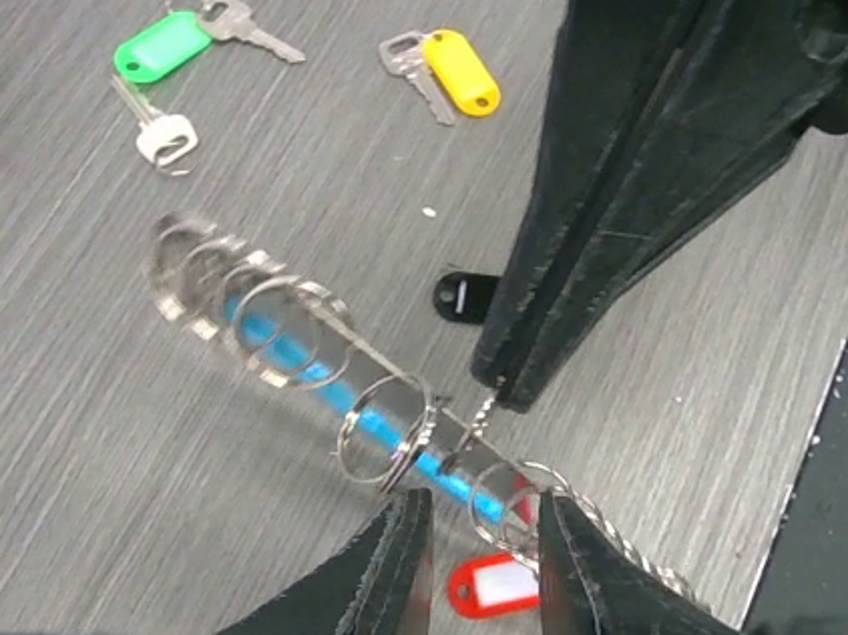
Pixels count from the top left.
Suppose the green-tagged key near (173,41) were carried across to the other side of the gripper. Would the gripper then be to the right of it, as the camera sees it? no
If the box drawn around the yellow-tagged key near (451,57) is expanded until it covers the plain key near (228,21) too, which vertical edge of the box stays where it was, the right or left one? right
If a laser pointer held at the plain key near (228,21) put its dot on the yellow-tagged key near (451,57), in which direction across the image was it shining, left or right? right
Which vertical line of a 3x3 composition grid lies closer to the green-tagged key near (173,41): left or right? left
